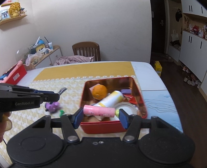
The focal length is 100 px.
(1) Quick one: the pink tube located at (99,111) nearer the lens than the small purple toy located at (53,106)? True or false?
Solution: true
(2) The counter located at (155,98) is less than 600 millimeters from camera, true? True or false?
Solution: true
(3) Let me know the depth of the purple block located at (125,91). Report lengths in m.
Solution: approx. 0.353 meters
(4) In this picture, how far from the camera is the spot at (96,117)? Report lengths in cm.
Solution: approx. 29.0 centimeters
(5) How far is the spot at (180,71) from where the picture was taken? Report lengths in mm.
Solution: approx. 1695 millimeters
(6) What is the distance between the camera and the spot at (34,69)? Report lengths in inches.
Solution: approx. 30.5 inches
